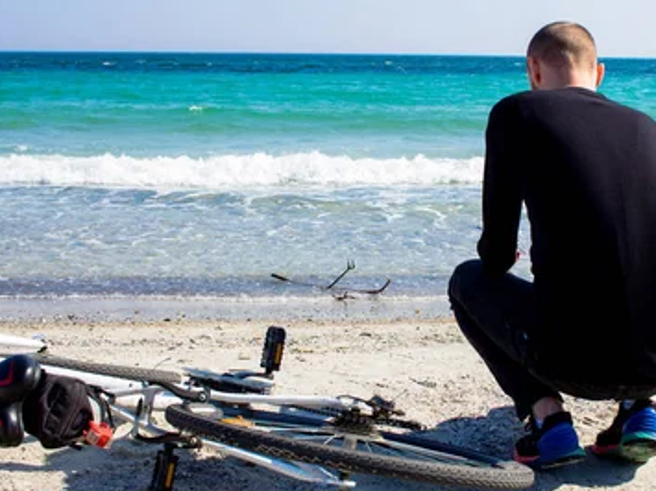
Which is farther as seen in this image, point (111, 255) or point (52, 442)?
point (111, 255)

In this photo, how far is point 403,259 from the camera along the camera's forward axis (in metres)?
7.31

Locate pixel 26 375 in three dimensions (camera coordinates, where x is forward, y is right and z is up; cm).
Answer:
(237, -76, -33)

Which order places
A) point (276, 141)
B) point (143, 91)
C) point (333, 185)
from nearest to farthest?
point (333, 185) < point (276, 141) < point (143, 91)

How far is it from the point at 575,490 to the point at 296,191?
8462 millimetres

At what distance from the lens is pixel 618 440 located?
320cm

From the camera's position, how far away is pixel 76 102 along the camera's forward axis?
86.2 feet

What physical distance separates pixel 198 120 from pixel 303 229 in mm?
14189

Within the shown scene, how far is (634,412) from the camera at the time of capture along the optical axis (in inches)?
125

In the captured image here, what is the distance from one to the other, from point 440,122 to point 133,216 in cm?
1406

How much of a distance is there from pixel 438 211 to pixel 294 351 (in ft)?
16.4

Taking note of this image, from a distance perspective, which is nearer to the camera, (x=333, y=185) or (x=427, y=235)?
(x=427, y=235)

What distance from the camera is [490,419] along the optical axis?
12.5 ft

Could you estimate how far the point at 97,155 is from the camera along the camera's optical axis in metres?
15.9

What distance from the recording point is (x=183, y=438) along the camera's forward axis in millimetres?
3023

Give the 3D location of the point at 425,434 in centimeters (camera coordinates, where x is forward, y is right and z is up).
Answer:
(365, 40, -76)

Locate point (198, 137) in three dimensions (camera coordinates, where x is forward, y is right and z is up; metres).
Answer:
(19.33, -2.73, 2.30)

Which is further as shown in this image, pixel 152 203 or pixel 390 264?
pixel 152 203

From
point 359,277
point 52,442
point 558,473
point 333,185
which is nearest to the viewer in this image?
point 52,442

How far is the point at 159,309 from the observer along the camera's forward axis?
19.8ft

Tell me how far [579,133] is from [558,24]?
0.48 m

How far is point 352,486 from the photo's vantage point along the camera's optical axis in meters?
2.85

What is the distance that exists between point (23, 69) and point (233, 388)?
1984 inches
